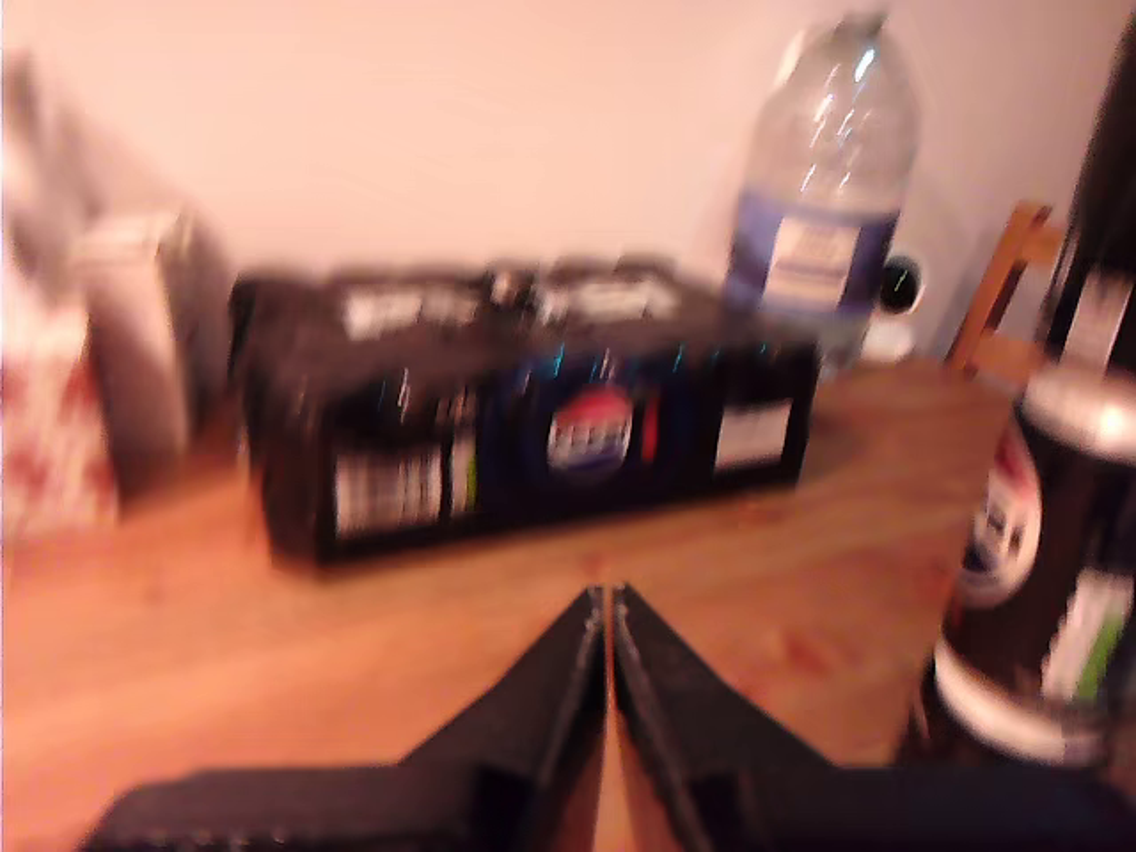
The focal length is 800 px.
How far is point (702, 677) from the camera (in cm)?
9.8
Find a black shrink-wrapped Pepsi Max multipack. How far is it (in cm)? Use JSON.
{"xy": [423, 403], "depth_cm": 45.3}
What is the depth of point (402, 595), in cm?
47.1
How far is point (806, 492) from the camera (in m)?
0.620
